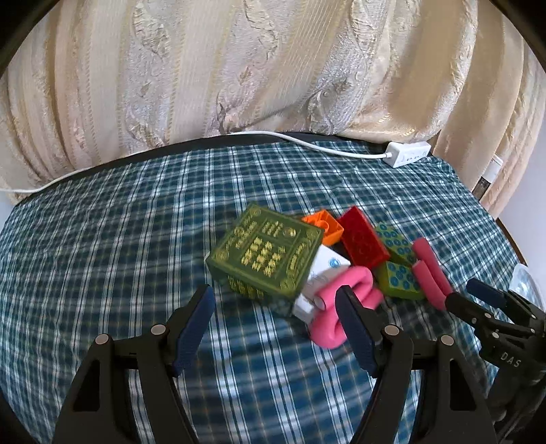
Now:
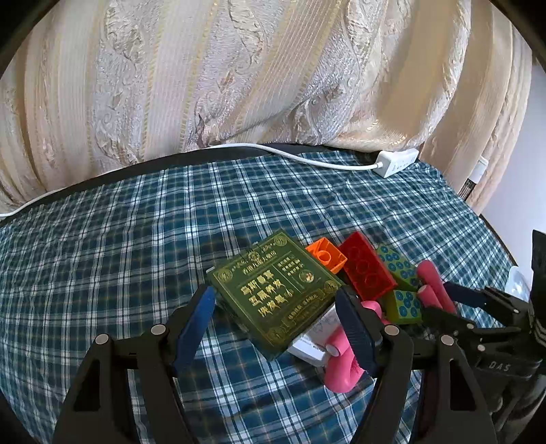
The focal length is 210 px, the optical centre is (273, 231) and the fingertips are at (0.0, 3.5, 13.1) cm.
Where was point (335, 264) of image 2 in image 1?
[332, 232]
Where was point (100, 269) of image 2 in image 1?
[124, 231]
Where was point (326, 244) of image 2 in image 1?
[325, 216]
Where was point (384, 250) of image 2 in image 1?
[383, 227]
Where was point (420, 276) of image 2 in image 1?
[415, 252]
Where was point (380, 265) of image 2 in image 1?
[374, 236]
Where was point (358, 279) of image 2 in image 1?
[352, 247]
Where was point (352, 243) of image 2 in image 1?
[351, 216]
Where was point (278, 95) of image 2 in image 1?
[292, 87]
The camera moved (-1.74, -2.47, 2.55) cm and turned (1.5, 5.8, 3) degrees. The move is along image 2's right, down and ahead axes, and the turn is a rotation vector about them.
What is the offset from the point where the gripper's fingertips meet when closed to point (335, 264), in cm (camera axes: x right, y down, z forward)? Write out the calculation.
Same point in image 1: (332, 232)
Lens distortion: small
Without the rotation = (332, 232) rotated by (-1.5, -5.8, -3) degrees = (310, 235)
Disparity in y = 235 - 264 = -29 px
Pixels from centre = 235 - 231 = 4 px
Depth = (focal length * move down - pixels from centre * move ahead) / disparity = (210 * (-2.47) - 4 * 2.55) / (-29) = (-518.7 - 10.2) / (-29) = -528.9 / (-29) = 18.2 cm
Right of the camera ≈ 5.6 cm
Down from the camera ≈ 3.0 cm
From the fingertips = (right, down, depth) - fingertips = (5.6, 3.0, 18.2) - (0.0, 3.5, 13.1) = (5.6, -0.5, 5.1) cm
Would closing now pinch that exact spot? no
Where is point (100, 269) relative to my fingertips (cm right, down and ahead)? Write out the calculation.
Same point in image 1: (124, 231)
Lens distortion: too large to triangulate
Depth by eye ≈ 15.9 cm
Right of the camera ≈ -17.9 cm
Down from the camera ≈ 3.9 cm
From the fingertips = (right, down, depth) - fingertips = (-17.9, 3.9, 15.9) - (0.0, 3.5, 13.1) = (-17.9, 0.4, 2.8) cm
Would closing now pinch that exact spot? no
